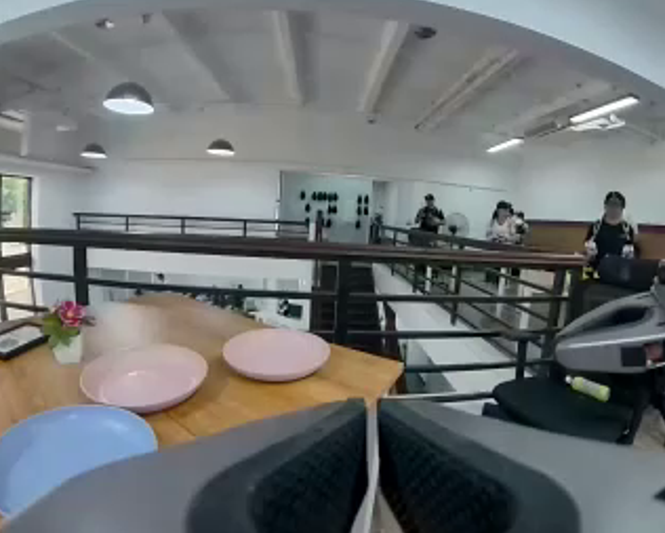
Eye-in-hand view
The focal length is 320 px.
The z-distance from the camera to the spot at (x=598, y=165) is 4.20 m.
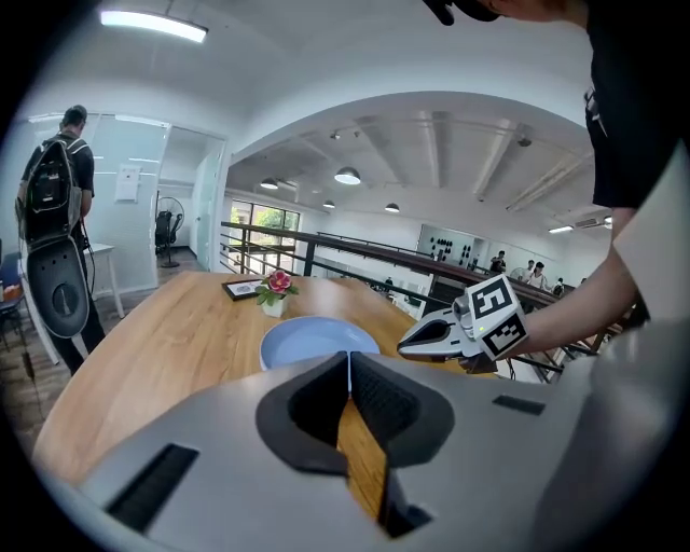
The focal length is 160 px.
The z-distance from the camera to the plate @ (x=318, y=344) is 0.38 m.
